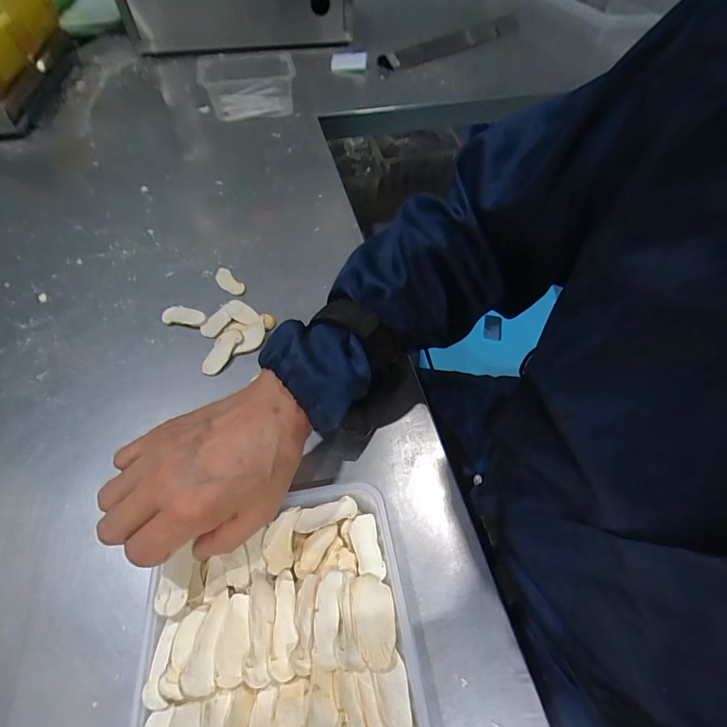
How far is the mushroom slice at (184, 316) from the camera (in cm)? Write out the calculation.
Edges: (161, 314), (207, 318)
Actual size ≈ 4.9 cm
Apparent size = sqrt((207 - 161)^2 + (318 - 314)^2) = 46 px
Focal length ≈ 380 px
Distance = focal length * actual size / apparent size = 380 * 4.9 / 46 = 40.5 cm
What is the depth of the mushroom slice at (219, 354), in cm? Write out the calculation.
Edges: (236, 328), (207, 375)
Actual size ≈ 5.6 cm
Apparent size = sqrt((236 - 207)^2 + (375 - 328)^2) = 55 px
Distance = focal length * actual size / apparent size = 380 * 5.6 / 55 = 38.7 cm
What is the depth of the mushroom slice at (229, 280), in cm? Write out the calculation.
Edges: (217, 270), (242, 295)
Actual size ≈ 4.1 cm
Apparent size = sqrt((242 - 217)^2 + (295 - 270)^2) = 35 px
Distance = focal length * actual size / apparent size = 380 * 4.1 / 35 = 44.5 cm
